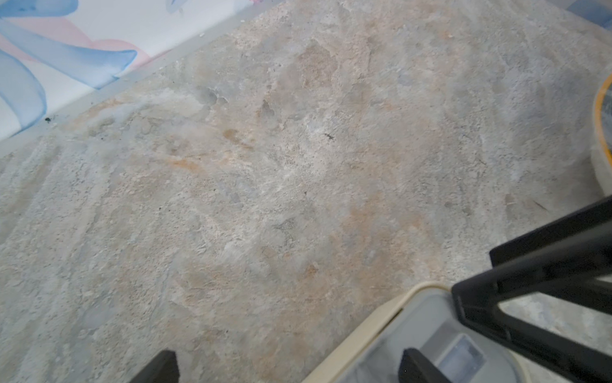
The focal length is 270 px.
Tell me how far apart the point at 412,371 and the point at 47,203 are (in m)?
0.249

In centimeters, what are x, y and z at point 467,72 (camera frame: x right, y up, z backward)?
(15.3, 10.6, -27.5)

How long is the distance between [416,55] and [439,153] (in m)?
0.110

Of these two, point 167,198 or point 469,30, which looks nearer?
point 167,198

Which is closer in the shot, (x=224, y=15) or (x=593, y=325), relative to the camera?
(x=593, y=325)

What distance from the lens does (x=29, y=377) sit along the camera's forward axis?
0.140 meters

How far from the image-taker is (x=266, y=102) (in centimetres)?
24.4

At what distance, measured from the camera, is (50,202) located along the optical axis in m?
0.188

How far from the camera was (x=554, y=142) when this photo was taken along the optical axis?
0.789 ft

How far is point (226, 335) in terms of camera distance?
0.157 meters

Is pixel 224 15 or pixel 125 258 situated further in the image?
pixel 224 15

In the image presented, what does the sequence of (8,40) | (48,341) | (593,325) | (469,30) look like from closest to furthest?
(48,341) < (593,325) < (8,40) < (469,30)

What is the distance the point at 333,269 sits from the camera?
180 mm

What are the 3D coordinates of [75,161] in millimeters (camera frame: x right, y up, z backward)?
(-182, 22, -204)

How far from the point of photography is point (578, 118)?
0.254 meters

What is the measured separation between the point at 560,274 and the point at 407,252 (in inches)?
4.08

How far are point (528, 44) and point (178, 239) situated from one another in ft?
1.230

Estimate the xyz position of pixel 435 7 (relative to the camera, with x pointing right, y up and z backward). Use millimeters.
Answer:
(142, 190, -321)

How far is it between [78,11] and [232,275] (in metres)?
0.242

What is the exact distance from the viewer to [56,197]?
190 millimetres

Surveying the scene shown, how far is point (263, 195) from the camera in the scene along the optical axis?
0.201 metres

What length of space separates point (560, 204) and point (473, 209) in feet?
0.217

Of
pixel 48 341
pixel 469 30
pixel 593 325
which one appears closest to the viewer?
pixel 48 341
